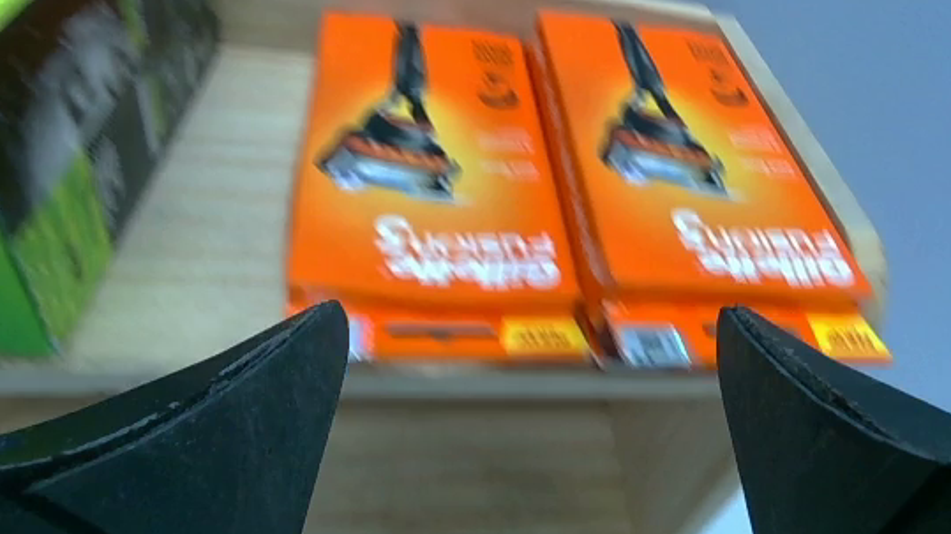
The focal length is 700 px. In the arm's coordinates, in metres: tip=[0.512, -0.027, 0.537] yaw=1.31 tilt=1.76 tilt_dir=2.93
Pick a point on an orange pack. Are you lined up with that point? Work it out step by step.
Orange pack: pixel (426, 221)
Where the gripper would land if lowered straight down: (485, 465)
Gap right in the picture ≈ -0.031 m
Gap up in the picture ≈ 0.089 m
Picture right, in the arm's axes = (cos(yaw), sin(yaw)) = (cos(1.31), sin(1.31)) = (0.258, 0.966)
Picture up, in the arm's axes = (-sin(yaw), cos(yaw)) = (-0.966, 0.258)
Move = gap right × picture right + gap up × picture up = -0.031 × (0.258, 0.966) + 0.089 × (-0.966, 0.258) = (-0.094, -0.007) m
Target = tip + move = (0.512, -0.027) + (-0.094, -0.007) = (0.418, -0.034) m
Length of the move = √((-0.094)² + (-0.007)²) = 0.094 m
Lined up (within 0.02 m)? 0.094 ≥ 0.02, so no
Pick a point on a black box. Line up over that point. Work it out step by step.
Black box: pixel (104, 13)
Where the gripper would land if lowered straight down: (485, 465)
Gap right in the picture ≈ -0.139 m
Gap up in the picture ≈ 0.102 m
Picture right, in the arm's axes = (cos(yaw), sin(yaw)) = (cos(1.31), sin(1.31)) = (0.258, 0.966)
Picture up, in the arm's axes = (-sin(yaw), cos(yaw)) = (-0.966, 0.258)
Move = gap right × picture right + gap up × picture up = -0.139 × (0.258, 0.966) + 0.102 × (-0.966, 0.258) = (-0.134, -0.108) m
Target = tip + move = (0.512, -0.027) + (-0.134, -0.108) = (0.378, -0.135) m
Length of the move = √((-0.134)² + (-0.108)²) = 0.172 m
Lined up before the move (within 0.02 m)? 0.172 ≥ 0.02, so no
